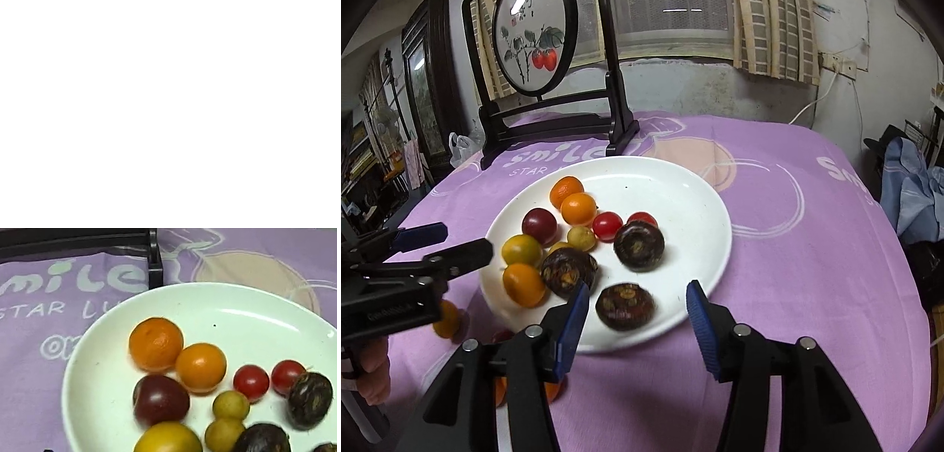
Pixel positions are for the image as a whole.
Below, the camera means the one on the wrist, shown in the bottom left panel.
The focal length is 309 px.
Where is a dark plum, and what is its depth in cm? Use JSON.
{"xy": [160, 398], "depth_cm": 19.3}
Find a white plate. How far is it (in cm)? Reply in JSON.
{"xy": [255, 310], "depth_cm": 29.4}
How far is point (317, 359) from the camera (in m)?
0.26
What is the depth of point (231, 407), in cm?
20.1
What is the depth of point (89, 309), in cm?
30.5
